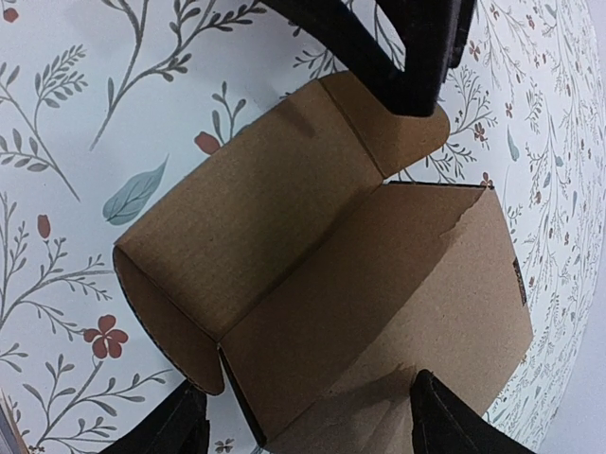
<question>The cardboard at pixel (331, 283) stays where it is. Does the flowered table cloth at pixel (123, 92) need to be moved left or right to reach it?</question>
<answer>right</answer>
<question>Which vertical direction in the frame gets the flowered table cloth at pixel (123, 92) over to the cardboard at pixel (331, 283)?</question>
<answer>down</answer>
